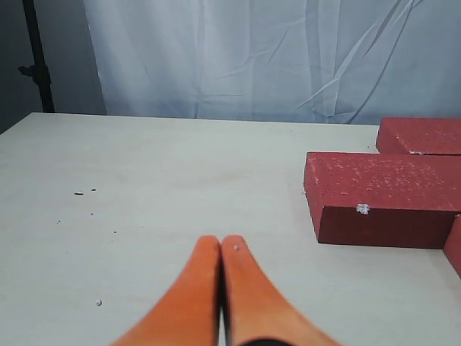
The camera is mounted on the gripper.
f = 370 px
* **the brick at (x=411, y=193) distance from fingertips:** 0.34 meters.
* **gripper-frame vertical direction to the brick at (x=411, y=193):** Down.
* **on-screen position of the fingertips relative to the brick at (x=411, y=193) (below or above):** Below.
